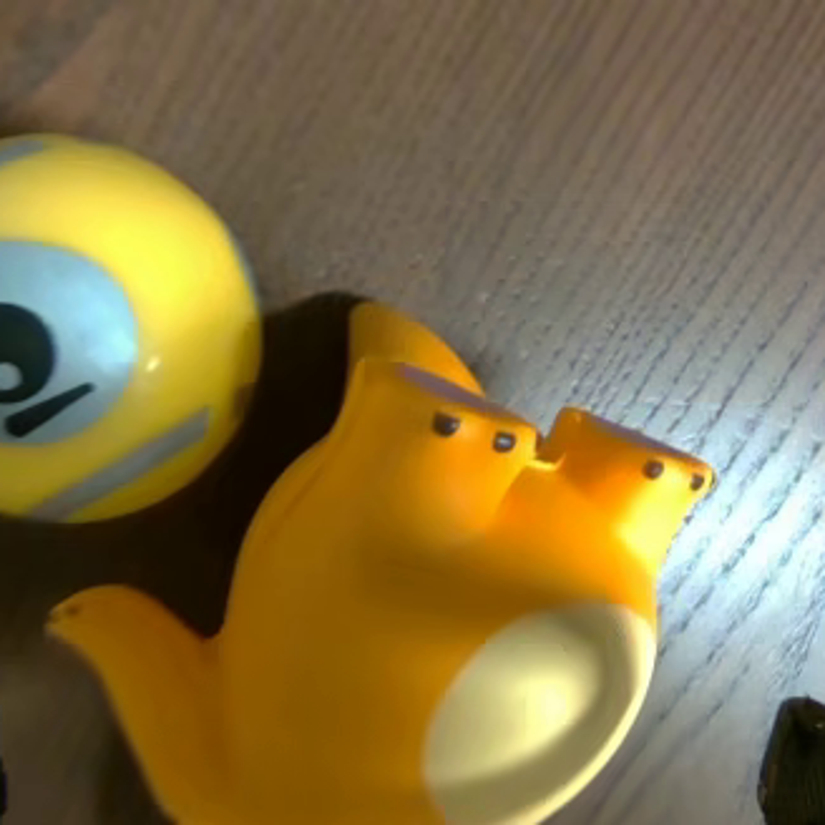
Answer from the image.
With the gripper as reference, the ball sits to the left.
The left-right offset of the orange toy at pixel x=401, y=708 with respect to the end effector is 0.5 cm right.
The orange toy lies ahead of the gripper tips, along the gripper axis, by 0.8 cm.
